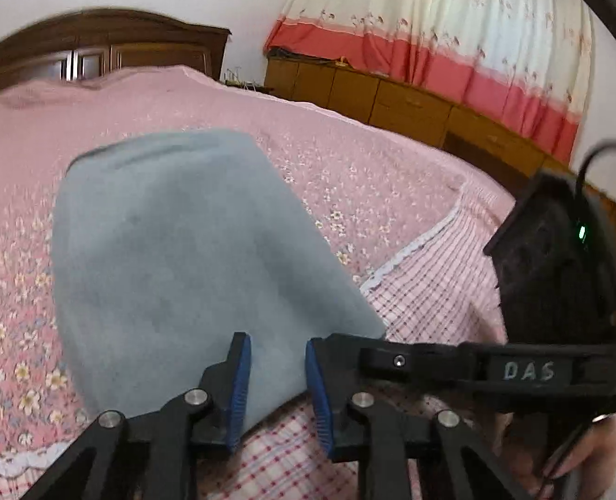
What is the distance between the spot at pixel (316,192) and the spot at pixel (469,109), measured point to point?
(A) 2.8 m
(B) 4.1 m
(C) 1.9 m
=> C
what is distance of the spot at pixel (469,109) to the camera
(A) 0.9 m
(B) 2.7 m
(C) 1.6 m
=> C
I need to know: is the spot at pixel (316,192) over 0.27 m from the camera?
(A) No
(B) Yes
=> B
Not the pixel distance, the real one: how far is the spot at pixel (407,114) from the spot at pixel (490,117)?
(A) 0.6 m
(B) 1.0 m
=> A
